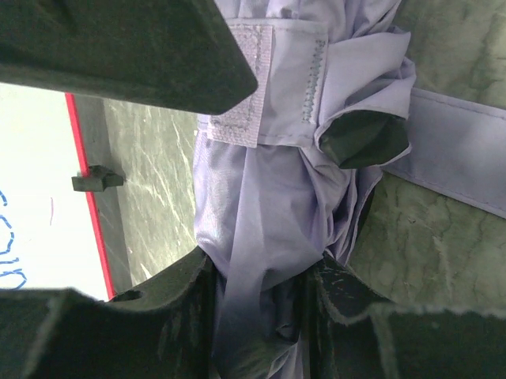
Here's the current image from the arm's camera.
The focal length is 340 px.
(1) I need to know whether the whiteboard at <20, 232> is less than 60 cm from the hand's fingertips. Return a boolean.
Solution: True
